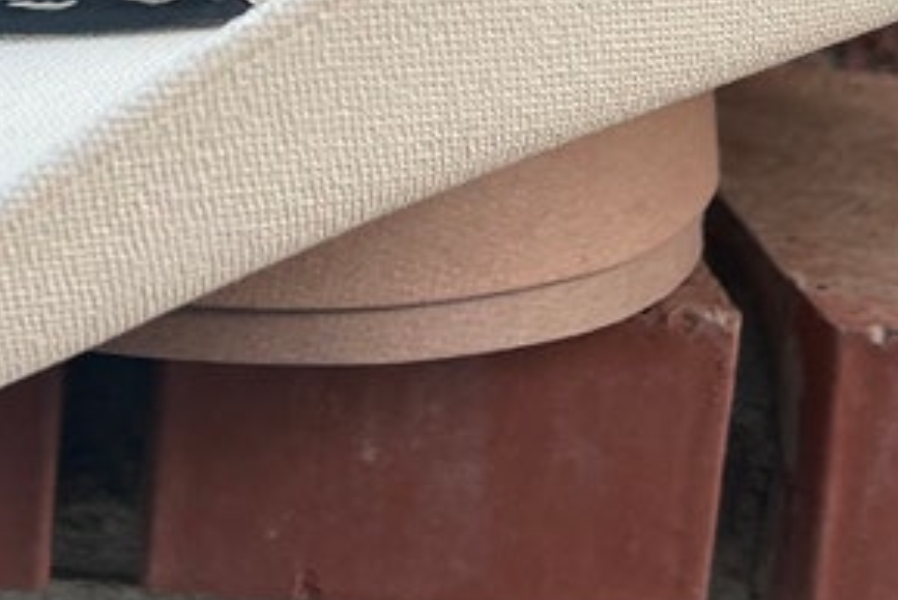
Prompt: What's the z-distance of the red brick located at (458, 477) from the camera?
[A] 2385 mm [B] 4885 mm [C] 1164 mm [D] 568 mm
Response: D

